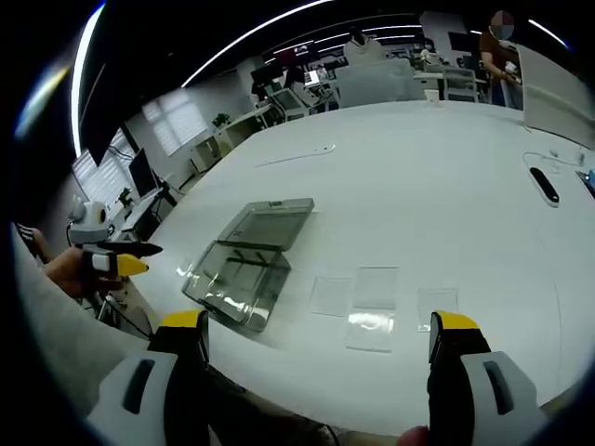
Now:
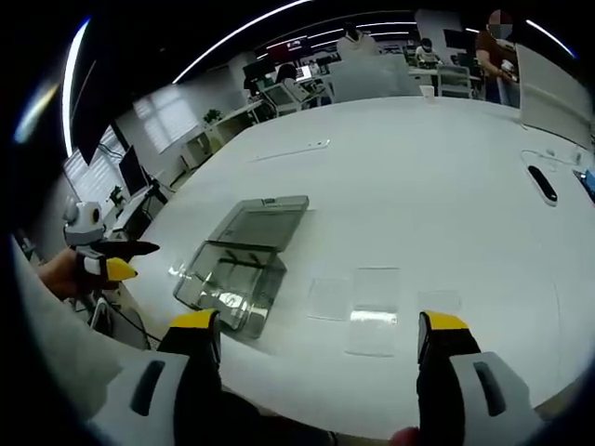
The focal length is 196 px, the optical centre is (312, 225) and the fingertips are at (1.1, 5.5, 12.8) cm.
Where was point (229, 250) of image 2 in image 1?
[237, 249]
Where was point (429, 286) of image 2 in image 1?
[430, 285]
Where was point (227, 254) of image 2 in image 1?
[235, 253]
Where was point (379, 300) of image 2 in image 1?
[379, 297]
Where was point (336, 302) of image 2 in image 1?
[338, 299]
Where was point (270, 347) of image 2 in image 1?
[272, 341]
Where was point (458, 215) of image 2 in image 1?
[459, 216]
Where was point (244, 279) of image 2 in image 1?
[251, 277]
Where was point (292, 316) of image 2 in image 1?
[295, 312]
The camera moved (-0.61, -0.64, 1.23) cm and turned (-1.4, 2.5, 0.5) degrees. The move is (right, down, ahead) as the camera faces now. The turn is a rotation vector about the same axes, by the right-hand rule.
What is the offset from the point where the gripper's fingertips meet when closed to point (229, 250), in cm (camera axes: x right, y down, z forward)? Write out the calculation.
In image 1: (237, 249)
Lens distortion: small
Corrected for the turn = (237, 249) rotated by (1.4, -2.5, -0.5) degrees = (227, 245)
Parallax in y = 245 - 250 = -5 px, too small to triangulate
Estimated depth: about 29.9 cm
Right of the camera: about -13.7 cm
Down from the camera: about 4.0 cm
Offset = (right, down, depth) - fingertips = (-13.7, 4.0, 29.9) - (1.1, 5.5, 12.8) = (-14.8, -1.5, 17.1) cm
Between the fingers? no
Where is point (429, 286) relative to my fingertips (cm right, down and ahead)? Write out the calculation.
In image 1: (430, 285)
Lens distortion: too large to triangulate
Estimated depth: about 19.0 cm
Right of the camera: about 13.6 cm
Down from the camera: about 7.1 cm
Offset = (right, down, depth) - fingertips = (13.6, 7.1, 19.0) - (1.1, 5.5, 12.8) = (12.5, 1.6, 6.2) cm
Between the fingers? no
